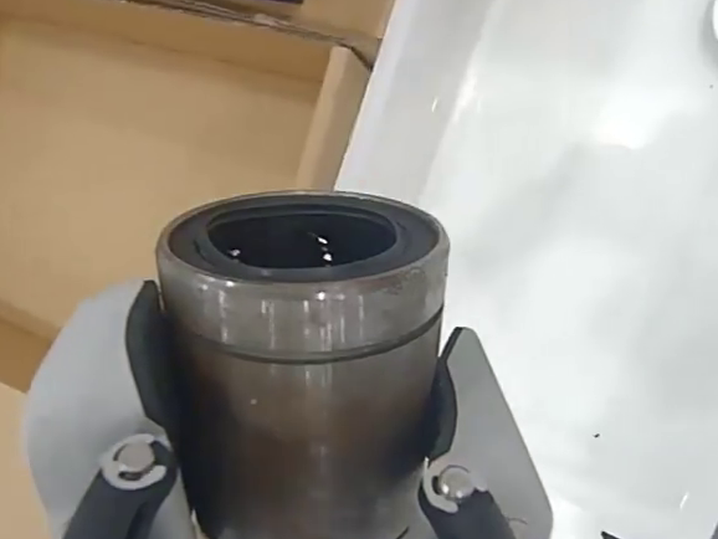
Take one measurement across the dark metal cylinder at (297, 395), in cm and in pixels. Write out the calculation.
Actual size ≈ 4.5 cm
Opposite edges: (175, 384), (429, 407)
Apparent size = √((429 − 175)² + (407 − 384)²) = 255 px
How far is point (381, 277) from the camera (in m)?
0.090
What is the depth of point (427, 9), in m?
0.218
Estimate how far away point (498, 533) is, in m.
0.080
